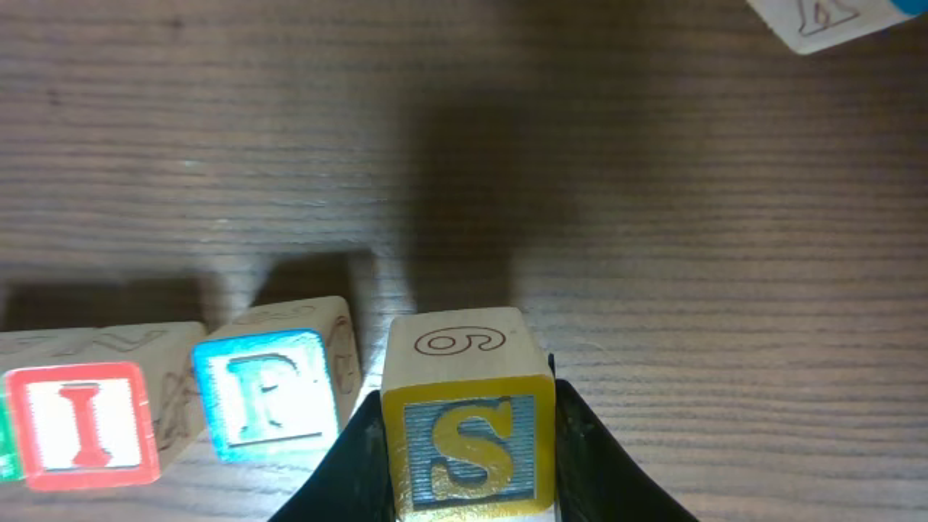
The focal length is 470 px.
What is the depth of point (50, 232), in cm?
12.9
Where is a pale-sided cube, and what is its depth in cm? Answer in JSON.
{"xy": [469, 379], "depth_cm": 8.3}
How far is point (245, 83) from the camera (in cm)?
12.4
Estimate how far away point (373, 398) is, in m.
0.088
